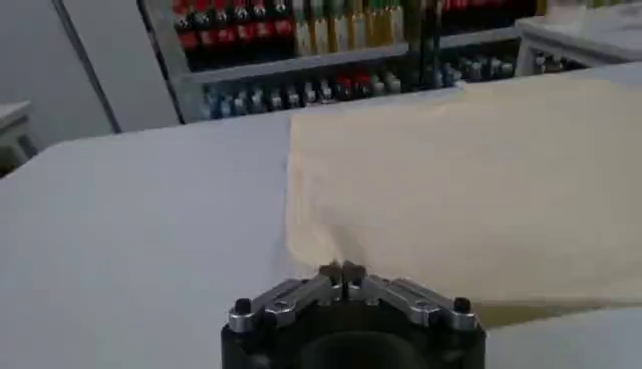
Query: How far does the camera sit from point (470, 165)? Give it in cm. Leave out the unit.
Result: 40.1
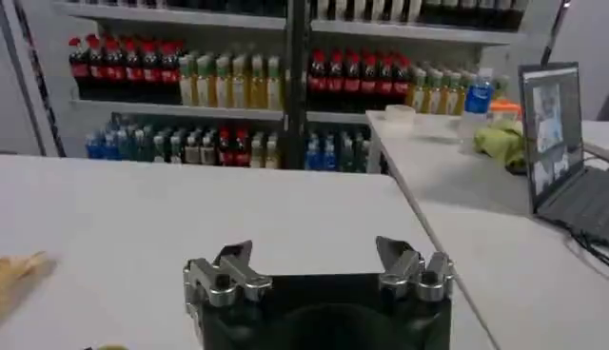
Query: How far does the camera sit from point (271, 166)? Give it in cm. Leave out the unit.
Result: 142.7
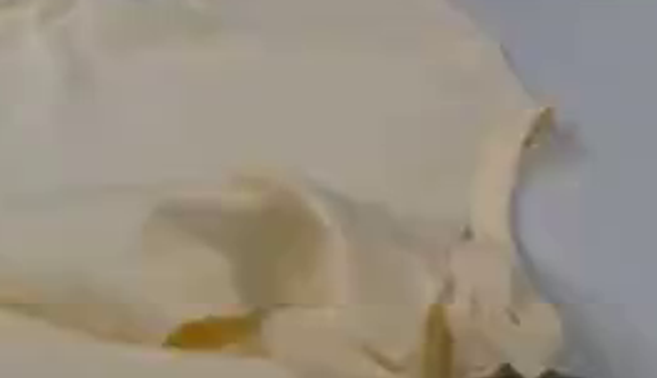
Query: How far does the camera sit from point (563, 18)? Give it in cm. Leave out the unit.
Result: 50.2
